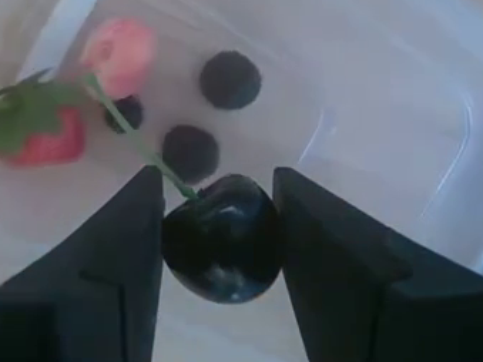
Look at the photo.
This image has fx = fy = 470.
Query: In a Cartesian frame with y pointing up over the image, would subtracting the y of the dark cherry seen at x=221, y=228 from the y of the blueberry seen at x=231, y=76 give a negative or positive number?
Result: positive
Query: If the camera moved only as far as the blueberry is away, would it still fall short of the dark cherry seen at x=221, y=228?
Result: no
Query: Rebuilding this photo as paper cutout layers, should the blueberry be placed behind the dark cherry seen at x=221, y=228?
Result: yes
